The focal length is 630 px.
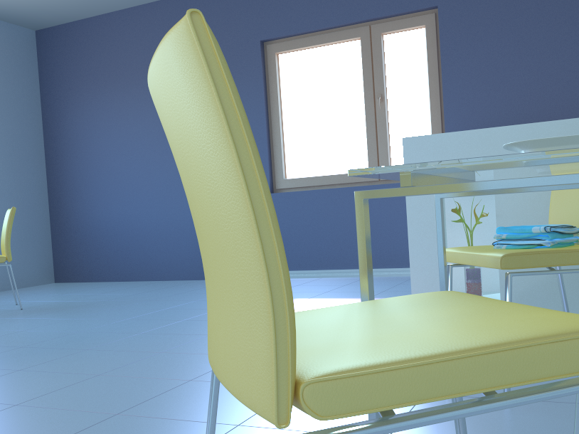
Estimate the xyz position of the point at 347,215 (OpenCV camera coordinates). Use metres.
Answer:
(0.46, -0.01, 4.97)

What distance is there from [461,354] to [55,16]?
6175 millimetres

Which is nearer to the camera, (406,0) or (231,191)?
(231,191)

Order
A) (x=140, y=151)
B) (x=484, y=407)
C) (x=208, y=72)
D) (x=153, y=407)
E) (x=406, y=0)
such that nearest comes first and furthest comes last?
1. (x=208, y=72)
2. (x=484, y=407)
3. (x=153, y=407)
4. (x=406, y=0)
5. (x=140, y=151)

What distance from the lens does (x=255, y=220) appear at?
1.82 ft

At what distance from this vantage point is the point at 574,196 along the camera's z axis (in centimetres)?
196

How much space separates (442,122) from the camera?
469 centimetres

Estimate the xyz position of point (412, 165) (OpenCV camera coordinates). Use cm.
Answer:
(20, -8, 103)

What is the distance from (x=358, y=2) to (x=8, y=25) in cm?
339

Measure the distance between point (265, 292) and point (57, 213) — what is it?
20.2 feet

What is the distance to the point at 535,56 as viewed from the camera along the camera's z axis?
171 inches

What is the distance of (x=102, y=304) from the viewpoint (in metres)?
4.28

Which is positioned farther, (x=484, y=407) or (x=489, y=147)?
(x=489, y=147)

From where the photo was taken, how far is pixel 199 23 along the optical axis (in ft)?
1.81

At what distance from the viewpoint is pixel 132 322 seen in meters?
3.40

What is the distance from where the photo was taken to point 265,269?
0.56 metres

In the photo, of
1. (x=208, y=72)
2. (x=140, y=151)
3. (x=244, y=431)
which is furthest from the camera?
(x=140, y=151)

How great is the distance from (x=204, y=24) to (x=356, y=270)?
447 centimetres

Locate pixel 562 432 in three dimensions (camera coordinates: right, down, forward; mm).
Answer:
(604, 477, 1371)

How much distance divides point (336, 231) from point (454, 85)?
1.43m

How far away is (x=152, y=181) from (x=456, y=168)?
4966 mm

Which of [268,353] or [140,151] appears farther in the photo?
[140,151]

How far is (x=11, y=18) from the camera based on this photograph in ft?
19.5
